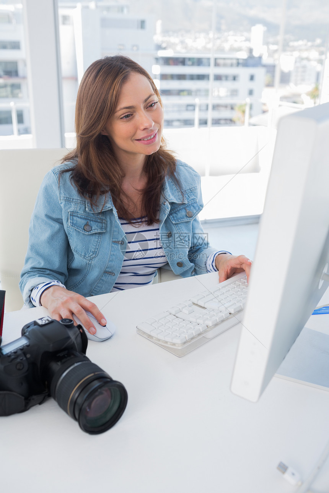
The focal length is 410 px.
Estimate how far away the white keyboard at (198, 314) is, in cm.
76.2
